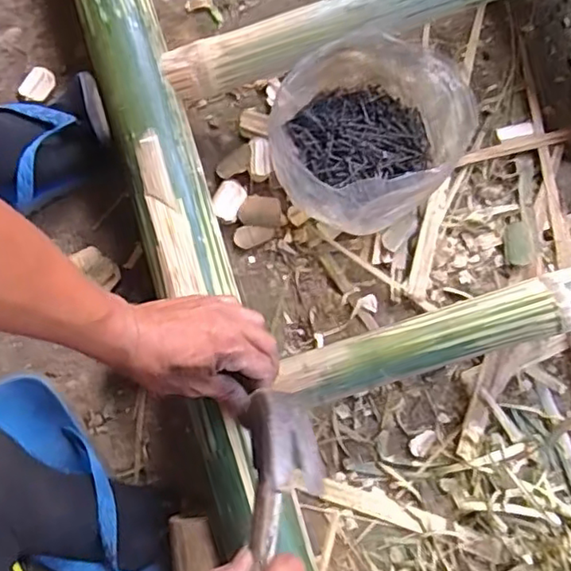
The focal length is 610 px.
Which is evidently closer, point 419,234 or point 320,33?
point 320,33

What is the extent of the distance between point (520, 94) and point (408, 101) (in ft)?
0.43

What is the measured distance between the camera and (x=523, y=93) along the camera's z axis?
0.66 meters

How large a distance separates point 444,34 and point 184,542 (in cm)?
57.2

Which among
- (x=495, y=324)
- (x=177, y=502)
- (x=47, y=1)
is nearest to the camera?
(x=495, y=324)

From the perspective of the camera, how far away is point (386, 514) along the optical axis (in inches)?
23.11

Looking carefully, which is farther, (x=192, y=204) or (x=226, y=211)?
(x=226, y=211)

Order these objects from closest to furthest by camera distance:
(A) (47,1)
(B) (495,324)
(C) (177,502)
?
(B) (495,324) < (C) (177,502) < (A) (47,1)

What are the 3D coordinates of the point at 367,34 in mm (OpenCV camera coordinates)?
(73, -226, 549)

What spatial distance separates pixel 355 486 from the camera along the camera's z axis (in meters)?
0.59

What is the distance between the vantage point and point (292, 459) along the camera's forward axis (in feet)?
1.18

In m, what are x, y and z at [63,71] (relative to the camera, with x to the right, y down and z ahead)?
(-0.239, -0.230, 0.638)

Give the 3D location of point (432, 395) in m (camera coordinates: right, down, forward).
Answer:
(0.141, 0.106, 0.606)

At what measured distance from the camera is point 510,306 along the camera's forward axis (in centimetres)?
52.4

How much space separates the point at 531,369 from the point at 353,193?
0.25 metres

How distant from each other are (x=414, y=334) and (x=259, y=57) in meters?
0.29

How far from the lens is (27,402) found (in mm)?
553

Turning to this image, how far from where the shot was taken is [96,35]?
1.805 ft

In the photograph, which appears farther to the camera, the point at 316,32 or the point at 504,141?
the point at 504,141

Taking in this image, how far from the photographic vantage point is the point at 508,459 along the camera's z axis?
0.59 meters

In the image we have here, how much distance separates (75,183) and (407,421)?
1.335 feet

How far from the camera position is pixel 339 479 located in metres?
0.59

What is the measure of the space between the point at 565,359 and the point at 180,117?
433 mm
